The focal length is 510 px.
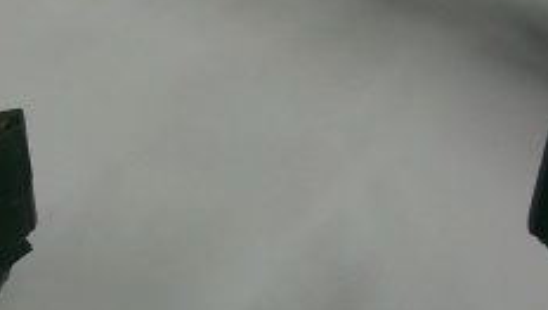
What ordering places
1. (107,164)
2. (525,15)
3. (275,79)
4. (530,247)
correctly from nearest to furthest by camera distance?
(107,164) < (530,247) < (275,79) < (525,15)

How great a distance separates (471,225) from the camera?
0.213 m

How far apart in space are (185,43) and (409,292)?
0.149m

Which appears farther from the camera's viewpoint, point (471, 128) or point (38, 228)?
point (471, 128)

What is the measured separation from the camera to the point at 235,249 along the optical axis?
0.179m

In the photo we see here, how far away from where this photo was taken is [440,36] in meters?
0.306

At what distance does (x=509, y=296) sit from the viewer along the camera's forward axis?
0.194 metres

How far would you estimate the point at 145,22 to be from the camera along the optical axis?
0.250m

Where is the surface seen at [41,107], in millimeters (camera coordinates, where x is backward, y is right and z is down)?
(-199, -94, -19)

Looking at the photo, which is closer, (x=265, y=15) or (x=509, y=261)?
(x=509, y=261)

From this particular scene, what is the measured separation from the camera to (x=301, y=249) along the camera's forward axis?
0.186m

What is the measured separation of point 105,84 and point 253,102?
0.066 m

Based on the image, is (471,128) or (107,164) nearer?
(107,164)

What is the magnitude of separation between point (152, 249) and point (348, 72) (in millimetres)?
141

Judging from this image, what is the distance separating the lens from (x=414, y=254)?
197 mm

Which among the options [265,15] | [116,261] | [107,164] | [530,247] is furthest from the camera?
[265,15]

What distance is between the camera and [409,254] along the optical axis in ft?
0.643

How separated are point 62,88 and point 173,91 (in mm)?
47

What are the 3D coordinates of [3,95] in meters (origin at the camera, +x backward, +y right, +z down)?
(-0.198, -0.110, -0.024)

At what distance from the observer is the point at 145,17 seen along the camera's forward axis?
0.831ft

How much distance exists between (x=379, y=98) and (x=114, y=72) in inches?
4.96

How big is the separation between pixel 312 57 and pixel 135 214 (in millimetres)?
130

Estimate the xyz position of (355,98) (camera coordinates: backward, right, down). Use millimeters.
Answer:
(-249, 39, -28)
